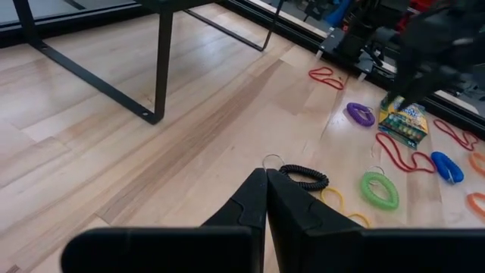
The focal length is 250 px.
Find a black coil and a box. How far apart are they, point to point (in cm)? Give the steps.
Black coil: pixel (319, 185), depth ~ 28.2 cm
Box: pixel (403, 124), depth ~ 41.2 cm
Offset in the image plane ~ 19.8 cm
Depth offset = 41.2 - 28.2 = 13.0 cm
Total distance = sqrt(offset in the image plane**2 + depth offset**2) = sqrt(19.8**2 + 13.0**2) = 23.7 cm
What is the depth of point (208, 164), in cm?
26.5
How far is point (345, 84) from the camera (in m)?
0.501
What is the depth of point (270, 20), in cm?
58.6
